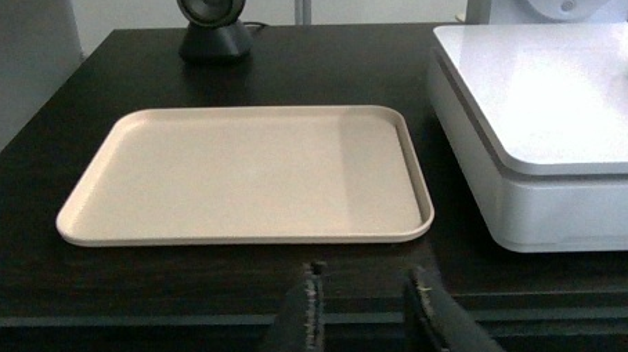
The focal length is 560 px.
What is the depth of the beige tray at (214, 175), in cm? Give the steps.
True span ≈ 30.2 cm
Edges: (81, 177), (420, 173)
Span in pixels = sqrt((420 - 81)^2 + (177 - 173)^2) = 339 px
Depth = focal length * true span / span in pixels = 560 * 30.2 / 339 = 49.9 cm
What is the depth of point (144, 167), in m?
0.527
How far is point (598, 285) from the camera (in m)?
0.386
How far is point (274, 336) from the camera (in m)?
0.079
